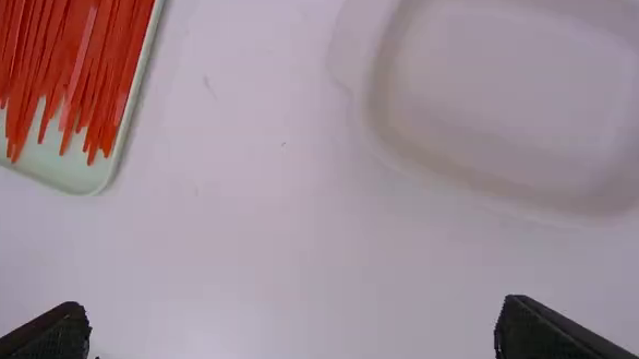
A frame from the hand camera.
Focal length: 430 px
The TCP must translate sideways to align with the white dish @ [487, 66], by 131 mm to the right.
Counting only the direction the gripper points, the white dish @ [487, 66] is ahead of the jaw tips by 219 mm.
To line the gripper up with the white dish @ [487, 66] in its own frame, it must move 8 mm up.
